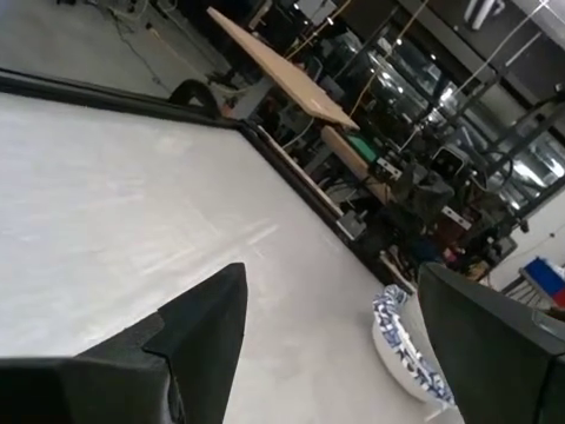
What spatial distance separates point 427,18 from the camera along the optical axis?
4028 mm

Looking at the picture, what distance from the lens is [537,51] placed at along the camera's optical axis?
12.534ft

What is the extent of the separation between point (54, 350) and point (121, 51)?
301.1 centimetres

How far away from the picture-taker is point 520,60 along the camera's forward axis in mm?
3871

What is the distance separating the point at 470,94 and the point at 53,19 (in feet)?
12.433

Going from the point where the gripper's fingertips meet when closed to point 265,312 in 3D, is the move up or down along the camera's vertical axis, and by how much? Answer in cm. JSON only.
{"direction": "down", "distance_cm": 8.4}

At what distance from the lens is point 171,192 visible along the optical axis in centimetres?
44.0

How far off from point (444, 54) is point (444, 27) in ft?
0.937

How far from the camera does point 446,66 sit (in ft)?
13.180

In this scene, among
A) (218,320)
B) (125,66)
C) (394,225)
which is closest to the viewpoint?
(218,320)

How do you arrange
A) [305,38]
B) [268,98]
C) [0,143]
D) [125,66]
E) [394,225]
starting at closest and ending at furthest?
1. [0,143]
2. [394,225]
3. [268,98]
4. [125,66]
5. [305,38]

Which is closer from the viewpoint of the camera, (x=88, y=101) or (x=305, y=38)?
(x=88, y=101)

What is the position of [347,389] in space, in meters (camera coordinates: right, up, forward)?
(0.069, -0.187, 0.396)

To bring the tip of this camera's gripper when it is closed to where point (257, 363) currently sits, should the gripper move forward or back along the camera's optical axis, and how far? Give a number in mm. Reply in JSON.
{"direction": "forward", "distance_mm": 216}

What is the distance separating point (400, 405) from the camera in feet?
1.479

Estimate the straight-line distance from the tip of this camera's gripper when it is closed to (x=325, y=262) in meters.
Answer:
0.526

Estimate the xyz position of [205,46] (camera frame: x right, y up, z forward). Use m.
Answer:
(-0.816, 1.755, 4.077)

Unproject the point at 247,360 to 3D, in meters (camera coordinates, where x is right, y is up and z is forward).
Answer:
(-0.029, -0.125, 0.319)

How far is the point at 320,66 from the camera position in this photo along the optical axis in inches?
148.24

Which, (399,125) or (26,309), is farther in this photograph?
(399,125)

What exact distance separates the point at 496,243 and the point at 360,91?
8.472 feet

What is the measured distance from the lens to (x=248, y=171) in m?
0.688

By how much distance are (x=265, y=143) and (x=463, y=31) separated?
4.080m

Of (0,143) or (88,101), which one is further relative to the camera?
(88,101)

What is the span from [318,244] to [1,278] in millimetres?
488

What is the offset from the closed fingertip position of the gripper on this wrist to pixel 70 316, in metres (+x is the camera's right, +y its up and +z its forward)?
(-0.144, -0.044, 0.127)

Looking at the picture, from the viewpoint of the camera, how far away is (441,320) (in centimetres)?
9.0
